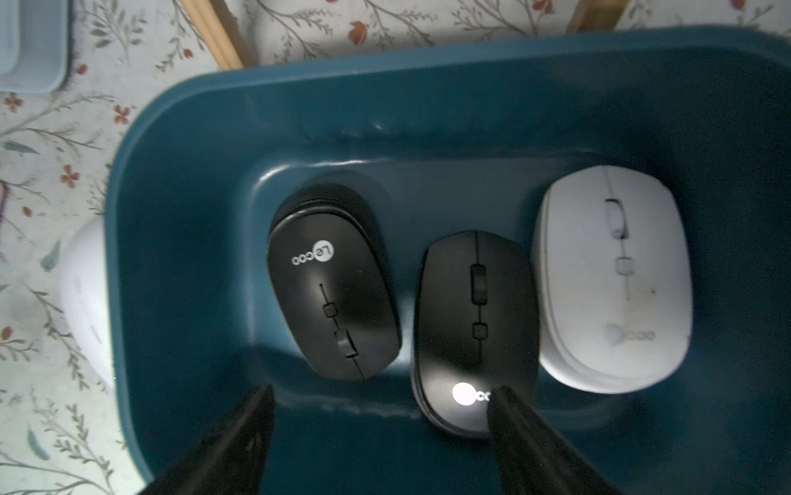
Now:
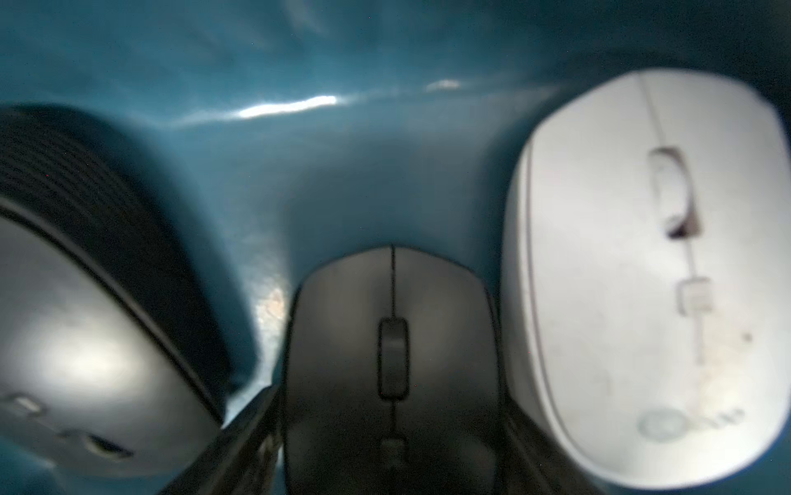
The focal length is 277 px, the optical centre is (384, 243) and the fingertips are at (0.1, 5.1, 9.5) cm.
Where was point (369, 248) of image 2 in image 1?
[464, 231]
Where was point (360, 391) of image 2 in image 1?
[462, 300]
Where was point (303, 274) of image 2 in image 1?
[430, 242]
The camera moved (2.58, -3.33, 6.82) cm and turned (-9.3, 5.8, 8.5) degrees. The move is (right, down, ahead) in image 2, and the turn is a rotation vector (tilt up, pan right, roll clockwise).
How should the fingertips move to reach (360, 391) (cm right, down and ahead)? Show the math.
Match in image 1: (462, 300)
Lens distortion: small
Without the rotation = (462, 300) rotated by (9.3, -5.8, -8.5) degrees = (435, 244)
Parallax in y = 244 - 391 = -147 px
Pixels from centre = 244 - 243 = 1 px
Depth = (focal length · move down - pixels from centre · move ahead) / parallax = (277 · (-3.33) - 1 · 6.82) / (-147) = (-922.41 - 6.82) / (-147) = -929.23 / (-147) = 6.3 cm
Right of the camera ≈ -0.6 cm
Down from the camera ≈ 3.2 cm
Offset = (right, down, depth) - fingertips = (-0.6, 3.2, 6.3) - (0.1, 5.1, 9.5) = (-0.7, -1.9, -3.2) cm
Would closing now pinch that exact spot? no
